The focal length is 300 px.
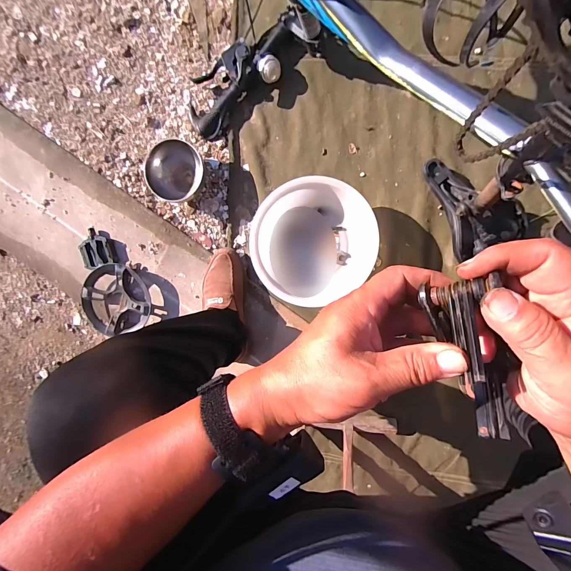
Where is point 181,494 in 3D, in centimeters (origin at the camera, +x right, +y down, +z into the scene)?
(-7.0, 14.2, 19.8)

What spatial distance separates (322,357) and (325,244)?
505 millimetres

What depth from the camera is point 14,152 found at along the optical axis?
74.5 centimetres

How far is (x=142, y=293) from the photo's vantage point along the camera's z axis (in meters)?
0.751

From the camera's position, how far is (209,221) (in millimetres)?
732

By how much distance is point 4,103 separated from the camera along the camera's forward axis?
2.417 ft

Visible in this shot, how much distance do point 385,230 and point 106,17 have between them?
2.464 ft

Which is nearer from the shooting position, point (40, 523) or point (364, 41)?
point (40, 523)

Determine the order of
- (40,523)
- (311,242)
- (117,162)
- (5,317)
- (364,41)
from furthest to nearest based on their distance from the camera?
1. (5,317)
2. (117,162)
3. (311,242)
4. (364,41)
5. (40,523)

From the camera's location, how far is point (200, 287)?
745 millimetres

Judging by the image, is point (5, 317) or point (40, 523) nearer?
point (40, 523)

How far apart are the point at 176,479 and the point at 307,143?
25.95 inches

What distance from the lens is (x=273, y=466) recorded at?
0.717 feet

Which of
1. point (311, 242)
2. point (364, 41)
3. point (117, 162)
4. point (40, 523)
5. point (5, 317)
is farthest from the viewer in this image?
point (5, 317)

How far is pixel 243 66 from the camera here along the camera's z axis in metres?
0.641

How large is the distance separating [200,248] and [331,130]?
39.1 centimetres

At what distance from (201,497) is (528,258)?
0.264 metres

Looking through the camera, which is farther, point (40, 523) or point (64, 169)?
point (64, 169)

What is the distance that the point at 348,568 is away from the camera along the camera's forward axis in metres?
0.218

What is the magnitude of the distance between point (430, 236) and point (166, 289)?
2.046 feet

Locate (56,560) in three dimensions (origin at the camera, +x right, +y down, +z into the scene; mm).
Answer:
(-138, 167, 176)

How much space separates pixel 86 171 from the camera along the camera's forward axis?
0.734 meters

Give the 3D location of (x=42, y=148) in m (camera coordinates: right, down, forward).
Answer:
(-0.550, -0.307, 0.734)
